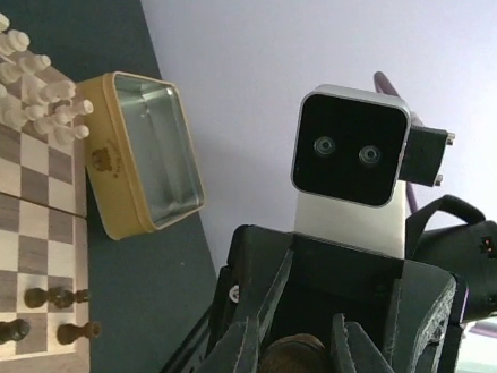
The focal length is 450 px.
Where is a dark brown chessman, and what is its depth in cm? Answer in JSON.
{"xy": [69, 332], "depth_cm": 35.8}
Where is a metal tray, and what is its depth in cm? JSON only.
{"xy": [160, 140], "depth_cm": 65.5}
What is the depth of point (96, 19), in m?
0.574
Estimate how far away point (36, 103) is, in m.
0.387
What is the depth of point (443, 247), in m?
0.259
